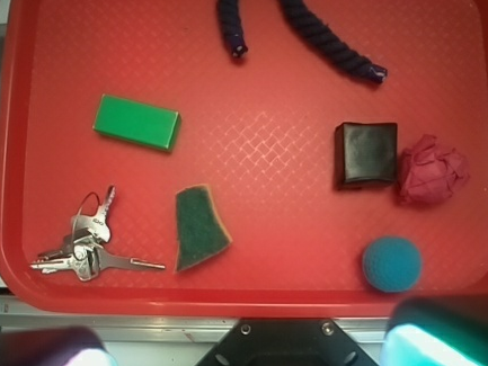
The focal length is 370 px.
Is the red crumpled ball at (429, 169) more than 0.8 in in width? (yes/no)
Yes
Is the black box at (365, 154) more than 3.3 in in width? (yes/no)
No
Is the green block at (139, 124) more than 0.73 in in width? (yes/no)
Yes
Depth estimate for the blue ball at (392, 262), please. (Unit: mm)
The camera is 281 mm from the blue ball at (392, 262).
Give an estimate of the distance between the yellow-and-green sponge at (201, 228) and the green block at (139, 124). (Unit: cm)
approx 10.3 cm
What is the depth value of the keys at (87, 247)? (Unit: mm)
Estimated at 290 mm.
